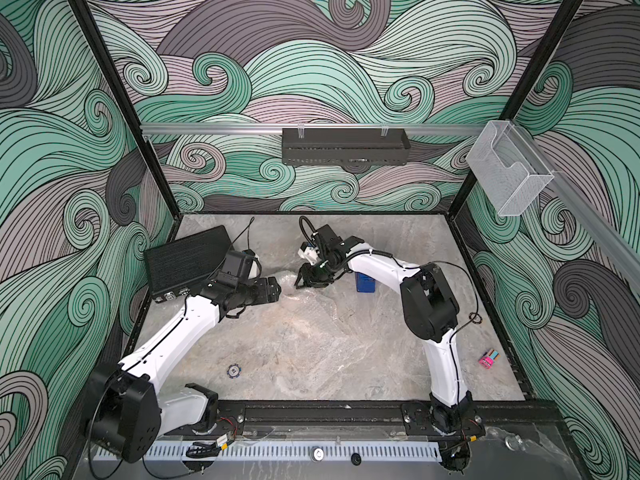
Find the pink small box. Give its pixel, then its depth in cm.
(486, 361), 82.3 cm
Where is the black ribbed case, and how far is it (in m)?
(175, 269), 0.984 m
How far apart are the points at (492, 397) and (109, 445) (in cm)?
88.2
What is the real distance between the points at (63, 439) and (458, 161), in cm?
143.8
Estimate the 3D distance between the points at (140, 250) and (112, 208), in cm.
19.9
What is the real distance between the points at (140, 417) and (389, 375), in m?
0.651
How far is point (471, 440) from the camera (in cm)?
70.9
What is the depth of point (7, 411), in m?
0.557
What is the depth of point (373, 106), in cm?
93.2
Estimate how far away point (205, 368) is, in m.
0.836
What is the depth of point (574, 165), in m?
0.724
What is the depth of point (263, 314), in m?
0.946
